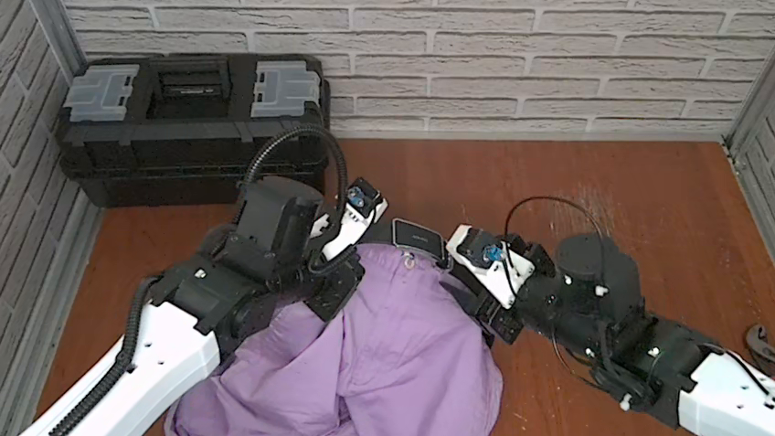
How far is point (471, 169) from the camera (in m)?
1.206
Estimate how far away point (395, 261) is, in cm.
81.8
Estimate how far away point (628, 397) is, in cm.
57.1
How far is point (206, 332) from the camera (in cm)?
50.9
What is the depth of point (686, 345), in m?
0.576
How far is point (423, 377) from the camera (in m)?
0.842
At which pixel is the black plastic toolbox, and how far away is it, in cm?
(132, 132), 99.8 cm
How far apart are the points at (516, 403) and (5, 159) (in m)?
0.803
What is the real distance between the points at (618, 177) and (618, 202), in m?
0.054
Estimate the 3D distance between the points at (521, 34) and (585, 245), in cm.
59.7
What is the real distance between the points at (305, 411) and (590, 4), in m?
0.765
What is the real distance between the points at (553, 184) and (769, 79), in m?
0.404
